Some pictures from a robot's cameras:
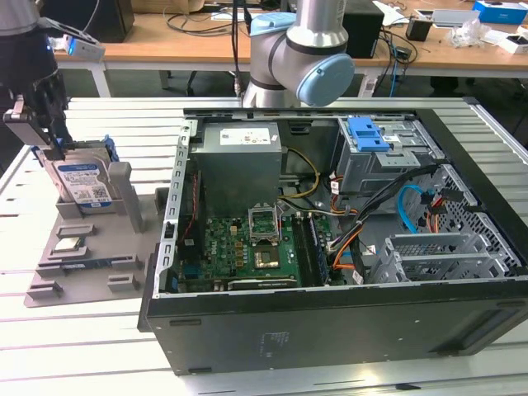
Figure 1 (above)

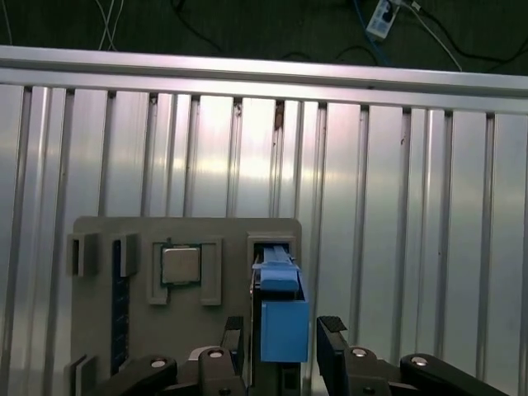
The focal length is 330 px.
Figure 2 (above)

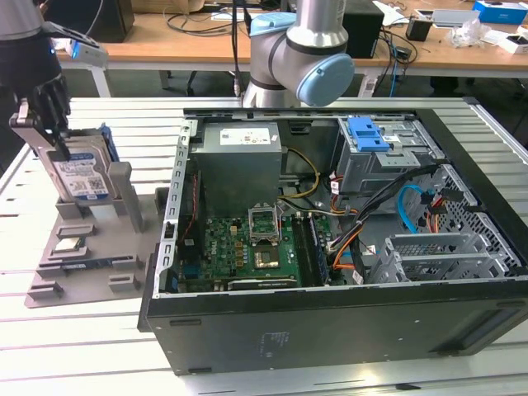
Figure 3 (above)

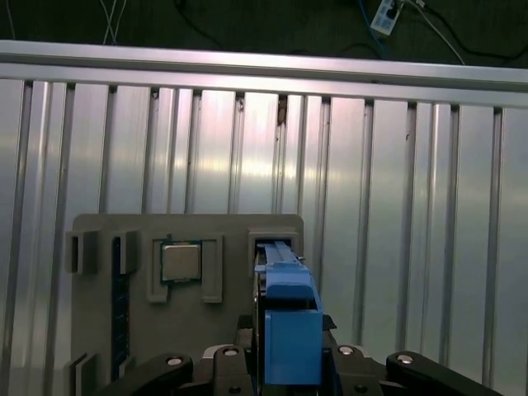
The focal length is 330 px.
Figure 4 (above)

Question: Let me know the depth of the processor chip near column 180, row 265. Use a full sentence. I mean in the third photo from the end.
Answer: The picture puts the processor chip near column 180, row 265 at a depth of 11.2 inches.

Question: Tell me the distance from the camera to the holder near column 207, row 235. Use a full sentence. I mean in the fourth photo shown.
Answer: The holder near column 207, row 235 sits 11.3 inches from the camera.

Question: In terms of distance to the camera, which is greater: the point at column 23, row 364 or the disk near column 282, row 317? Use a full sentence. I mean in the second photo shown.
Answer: As for the point at column 23, row 364 and the disk near column 282, row 317, the farther away is the point at column 23, row 364.

